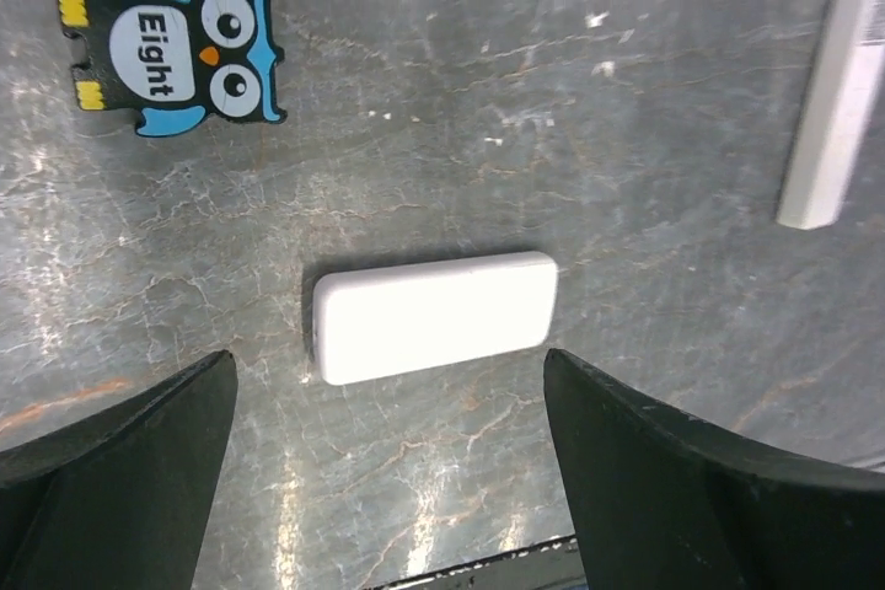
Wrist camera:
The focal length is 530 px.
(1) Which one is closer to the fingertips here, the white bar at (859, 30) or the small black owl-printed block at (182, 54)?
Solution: The small black owl-printed block
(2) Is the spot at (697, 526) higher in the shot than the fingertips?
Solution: No
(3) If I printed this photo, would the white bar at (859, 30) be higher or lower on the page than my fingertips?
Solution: Higher
